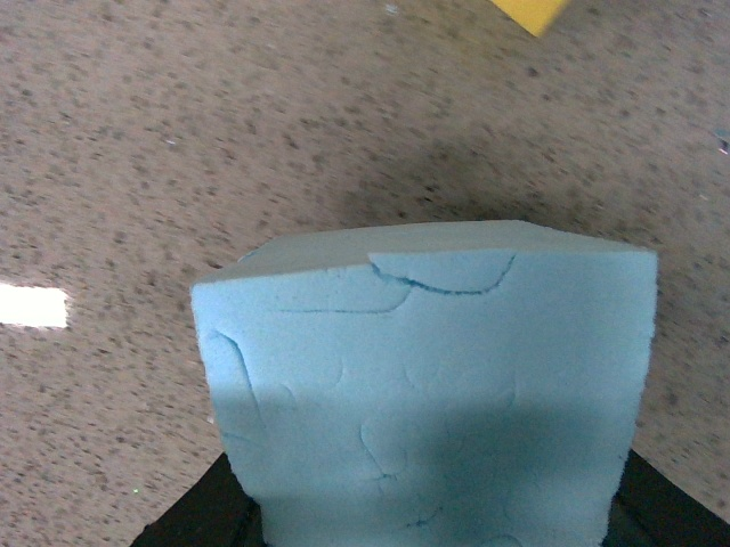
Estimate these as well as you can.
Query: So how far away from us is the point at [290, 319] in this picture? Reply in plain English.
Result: Roughly 58 millimeters.
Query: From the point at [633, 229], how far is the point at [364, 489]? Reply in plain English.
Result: Estimated: 122 millimeters.
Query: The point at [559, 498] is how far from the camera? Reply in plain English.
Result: The point at [559, 498] sits about 62 millimeters away.
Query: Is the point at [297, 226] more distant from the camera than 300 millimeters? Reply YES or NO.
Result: NO.
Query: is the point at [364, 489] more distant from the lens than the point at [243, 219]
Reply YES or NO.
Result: NO.
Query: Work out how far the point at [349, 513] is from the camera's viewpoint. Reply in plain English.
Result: Looks like 64 millimeters.
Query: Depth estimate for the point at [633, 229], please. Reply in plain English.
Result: 140 millimeters.
